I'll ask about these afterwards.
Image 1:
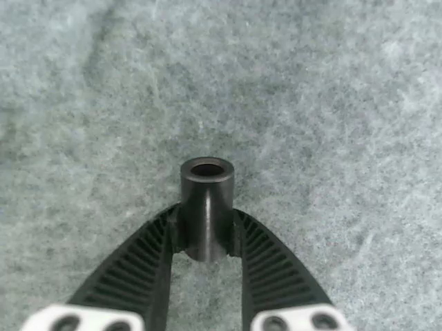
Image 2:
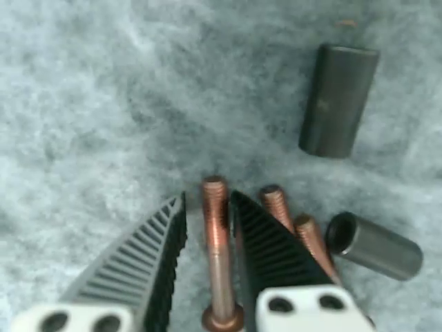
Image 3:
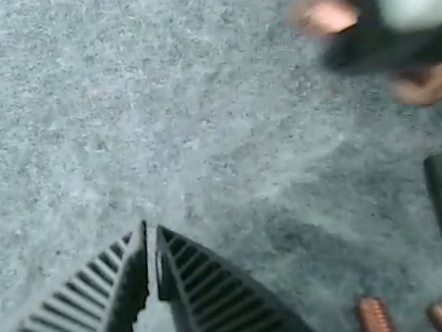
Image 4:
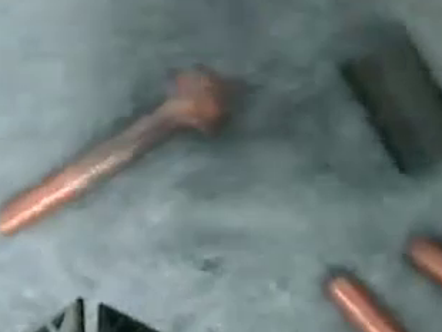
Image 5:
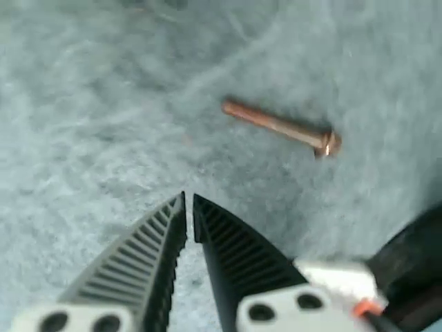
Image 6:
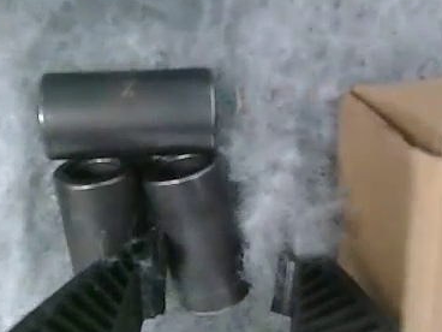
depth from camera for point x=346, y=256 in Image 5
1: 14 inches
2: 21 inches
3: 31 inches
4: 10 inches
4
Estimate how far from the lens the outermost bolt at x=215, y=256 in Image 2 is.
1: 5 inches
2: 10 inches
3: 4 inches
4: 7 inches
1
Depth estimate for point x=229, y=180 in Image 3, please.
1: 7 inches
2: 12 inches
1
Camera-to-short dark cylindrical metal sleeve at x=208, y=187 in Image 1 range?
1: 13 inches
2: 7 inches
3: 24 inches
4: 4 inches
4
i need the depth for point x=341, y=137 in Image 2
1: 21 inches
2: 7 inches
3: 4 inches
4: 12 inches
3
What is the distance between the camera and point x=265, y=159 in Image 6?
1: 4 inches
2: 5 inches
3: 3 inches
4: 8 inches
2
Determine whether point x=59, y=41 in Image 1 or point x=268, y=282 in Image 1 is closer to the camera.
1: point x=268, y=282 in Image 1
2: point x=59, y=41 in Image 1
1
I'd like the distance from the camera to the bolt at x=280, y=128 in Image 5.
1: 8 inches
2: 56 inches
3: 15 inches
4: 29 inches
1
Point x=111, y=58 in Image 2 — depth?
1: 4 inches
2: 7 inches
1
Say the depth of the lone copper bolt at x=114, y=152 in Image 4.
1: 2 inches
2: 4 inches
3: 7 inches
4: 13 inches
3
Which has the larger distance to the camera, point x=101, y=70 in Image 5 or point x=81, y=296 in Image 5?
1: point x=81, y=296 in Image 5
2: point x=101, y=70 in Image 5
2
